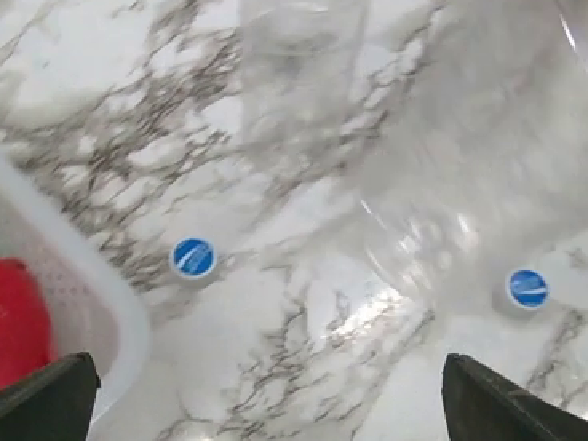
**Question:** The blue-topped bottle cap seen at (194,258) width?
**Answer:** It's about 1.1 inches across.

